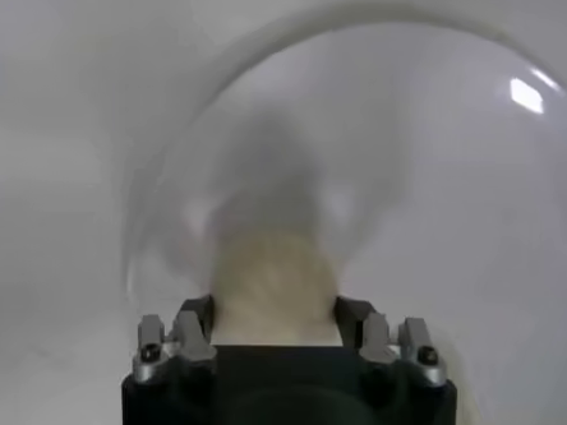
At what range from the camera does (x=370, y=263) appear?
0.264m

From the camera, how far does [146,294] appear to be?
0.223 m

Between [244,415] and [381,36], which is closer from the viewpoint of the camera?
[244,415]

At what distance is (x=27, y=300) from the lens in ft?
0.760

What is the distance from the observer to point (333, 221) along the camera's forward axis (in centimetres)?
25.7

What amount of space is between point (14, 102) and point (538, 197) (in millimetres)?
325

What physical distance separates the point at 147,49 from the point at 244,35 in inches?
2.29

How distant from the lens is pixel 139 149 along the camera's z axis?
0.788 ft

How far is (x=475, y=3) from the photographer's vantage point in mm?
275

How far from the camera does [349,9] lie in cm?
26.0

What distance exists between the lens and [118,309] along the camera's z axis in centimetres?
24.1

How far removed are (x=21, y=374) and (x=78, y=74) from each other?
177mm

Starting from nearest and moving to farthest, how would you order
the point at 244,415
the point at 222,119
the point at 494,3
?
the point at 244,415 → the point at 222,119 → the point at 494,3

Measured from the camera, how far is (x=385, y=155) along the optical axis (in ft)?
0.851

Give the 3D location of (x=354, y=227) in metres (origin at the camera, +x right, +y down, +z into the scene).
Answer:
(0.043, 0.009, 0.260)

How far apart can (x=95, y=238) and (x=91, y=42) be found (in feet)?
0.373

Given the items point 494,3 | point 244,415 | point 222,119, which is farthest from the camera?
point 494,3

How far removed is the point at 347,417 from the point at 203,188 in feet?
0.467

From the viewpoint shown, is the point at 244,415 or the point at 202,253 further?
the point at 202,253

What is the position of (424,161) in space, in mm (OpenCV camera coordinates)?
(87, -32, 265)

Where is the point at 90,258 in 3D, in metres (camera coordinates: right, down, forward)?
(-0.114, 0.027, 0.237)

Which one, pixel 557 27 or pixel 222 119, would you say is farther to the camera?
pixel 557 27

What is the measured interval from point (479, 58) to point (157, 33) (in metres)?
0.189
